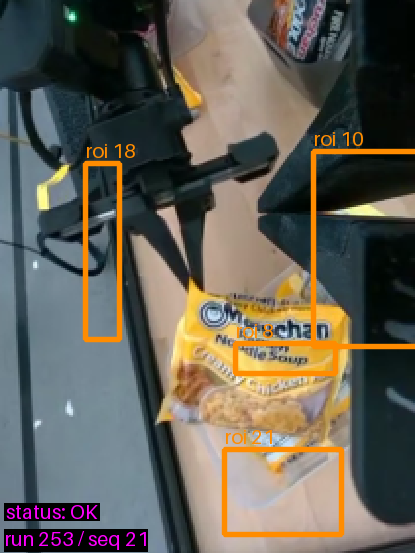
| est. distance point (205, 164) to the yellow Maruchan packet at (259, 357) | 149 mm |
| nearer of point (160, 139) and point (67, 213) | Point (160, 139) |
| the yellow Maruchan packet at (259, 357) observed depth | 281 mm |
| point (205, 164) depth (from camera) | 271 mm |
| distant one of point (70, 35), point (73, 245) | Point (73, 245) |
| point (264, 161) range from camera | 260 mm |
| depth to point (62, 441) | 1490 mm |
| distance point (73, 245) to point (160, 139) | 1576 mm |
